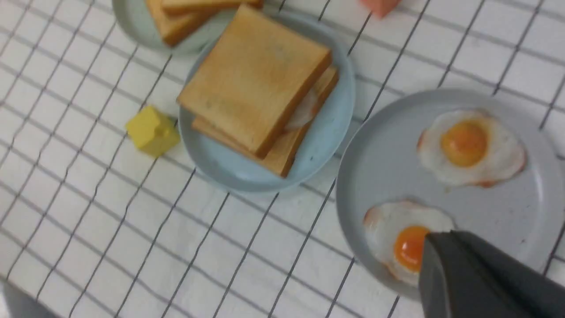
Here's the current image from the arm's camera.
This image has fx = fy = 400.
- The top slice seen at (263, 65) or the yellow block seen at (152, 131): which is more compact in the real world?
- the yellow block
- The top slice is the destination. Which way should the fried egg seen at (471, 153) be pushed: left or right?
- left
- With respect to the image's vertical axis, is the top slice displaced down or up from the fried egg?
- up
